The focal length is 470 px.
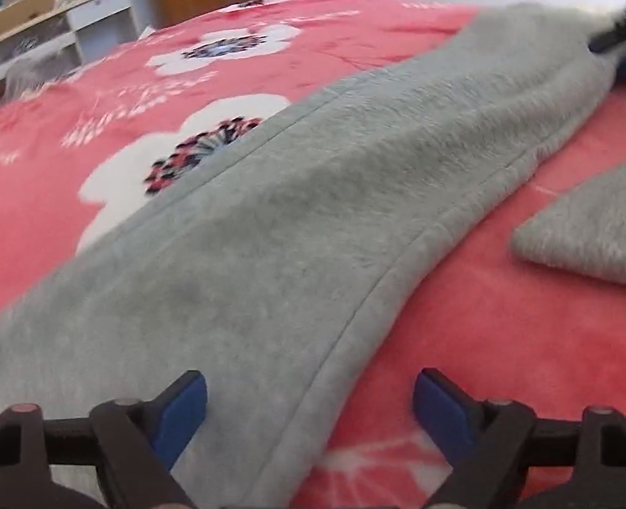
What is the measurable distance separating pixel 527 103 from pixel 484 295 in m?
0.158

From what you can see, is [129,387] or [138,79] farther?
[138,79]

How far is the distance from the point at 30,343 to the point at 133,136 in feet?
0.809

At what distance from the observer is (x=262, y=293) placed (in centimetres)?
19.0

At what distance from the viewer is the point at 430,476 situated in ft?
0.407

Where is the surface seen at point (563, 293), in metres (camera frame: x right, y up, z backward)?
(0.099, -0.015, -0.167)

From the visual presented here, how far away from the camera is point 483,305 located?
0.565 ft

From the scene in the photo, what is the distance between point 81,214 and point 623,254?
318 millimetres

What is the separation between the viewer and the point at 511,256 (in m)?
0.191

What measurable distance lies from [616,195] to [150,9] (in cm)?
221.6

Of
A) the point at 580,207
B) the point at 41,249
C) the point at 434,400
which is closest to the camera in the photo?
the point at 434,400

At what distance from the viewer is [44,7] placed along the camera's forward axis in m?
1.502

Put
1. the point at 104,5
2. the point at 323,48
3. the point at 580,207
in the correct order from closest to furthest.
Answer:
1. the point at 580,207
2. the point at 323,48
3. the point at 104,5

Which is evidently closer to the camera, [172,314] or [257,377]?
[257,377]

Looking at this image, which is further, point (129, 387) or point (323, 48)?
point (323, 48)

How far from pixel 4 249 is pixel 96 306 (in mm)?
146

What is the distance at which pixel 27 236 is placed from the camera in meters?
0.291

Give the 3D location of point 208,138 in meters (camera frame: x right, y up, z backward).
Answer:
(-0.081, 0.090, -0.352)

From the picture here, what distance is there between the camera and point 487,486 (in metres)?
0.067

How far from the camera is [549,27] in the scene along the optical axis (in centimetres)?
36.0

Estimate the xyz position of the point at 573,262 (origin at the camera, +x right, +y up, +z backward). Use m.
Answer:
(0.107, -0.003, -0.172)

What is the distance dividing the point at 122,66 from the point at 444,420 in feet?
2.508

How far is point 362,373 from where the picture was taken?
160mm
